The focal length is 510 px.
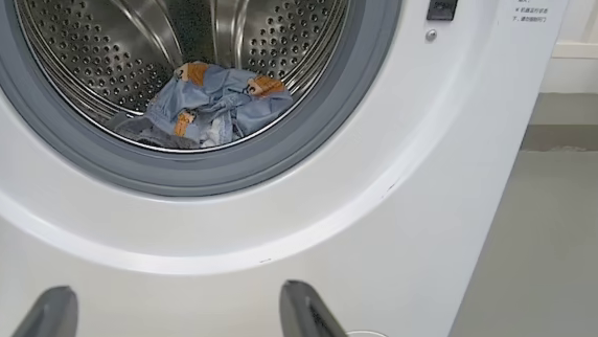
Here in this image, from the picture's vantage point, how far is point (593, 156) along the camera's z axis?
4.147ft

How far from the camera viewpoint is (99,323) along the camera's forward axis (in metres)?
0.460

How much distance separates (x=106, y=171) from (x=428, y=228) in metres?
0.292

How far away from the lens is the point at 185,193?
1.446ft

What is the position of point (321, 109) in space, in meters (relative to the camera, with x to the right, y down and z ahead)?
(0.017, -0.047, 0.430)

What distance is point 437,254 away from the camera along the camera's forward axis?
506 mm

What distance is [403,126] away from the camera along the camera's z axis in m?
0.452

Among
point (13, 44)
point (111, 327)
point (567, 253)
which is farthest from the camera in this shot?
point (567, 253)

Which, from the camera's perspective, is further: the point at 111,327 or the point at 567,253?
the point at 567,253

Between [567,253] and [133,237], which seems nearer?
[133,237]

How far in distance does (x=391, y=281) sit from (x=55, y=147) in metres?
0.335

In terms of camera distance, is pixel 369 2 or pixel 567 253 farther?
pixel 567 253

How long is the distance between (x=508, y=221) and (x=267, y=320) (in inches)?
24.08

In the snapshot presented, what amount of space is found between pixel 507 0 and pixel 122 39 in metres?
0.425

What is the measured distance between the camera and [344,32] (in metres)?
0.422

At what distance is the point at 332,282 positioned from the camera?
497 mm

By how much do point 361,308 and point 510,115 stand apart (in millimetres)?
221

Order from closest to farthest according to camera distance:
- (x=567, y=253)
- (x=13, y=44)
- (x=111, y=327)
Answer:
(x=13, y=44)
(x=111, y=327)
(x=567, y=253)

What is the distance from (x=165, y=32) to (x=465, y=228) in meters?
0.432

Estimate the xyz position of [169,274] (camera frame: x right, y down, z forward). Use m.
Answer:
(-0.118, 0.099, 0.454)

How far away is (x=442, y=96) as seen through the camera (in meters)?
0.445

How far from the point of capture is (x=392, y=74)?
1.415ft

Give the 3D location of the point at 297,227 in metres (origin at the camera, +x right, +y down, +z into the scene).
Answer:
(-0.002, 0.056, 0.477)
